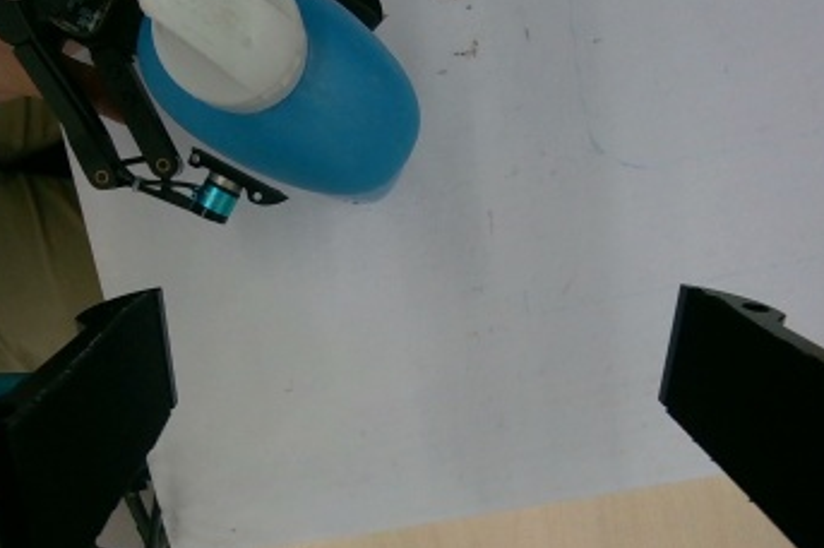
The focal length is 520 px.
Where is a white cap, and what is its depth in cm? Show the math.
Location: (227, 27)
Opposite edges: (157, 49), (306, 49)
Size in pixels = 306 − 157 = 149 px
True size ≈ 3.3 cm
Distance = focal length × true size ÷ size in pixels = 520 × 3.3 ÷ 149 = 11.5 cm
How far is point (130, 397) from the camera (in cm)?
8.6
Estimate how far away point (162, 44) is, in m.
0.115
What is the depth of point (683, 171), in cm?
29.8
